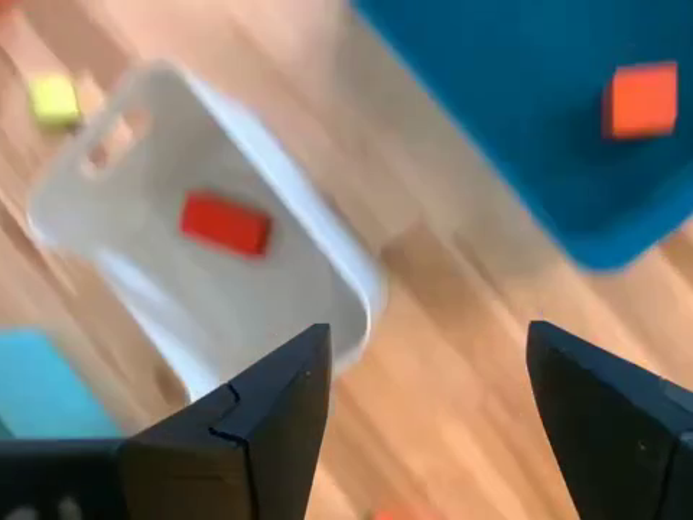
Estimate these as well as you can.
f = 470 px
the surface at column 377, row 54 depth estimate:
29.9 cm
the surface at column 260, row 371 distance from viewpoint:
8.2 cm
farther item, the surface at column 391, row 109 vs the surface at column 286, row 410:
The surface at column 391, row 109
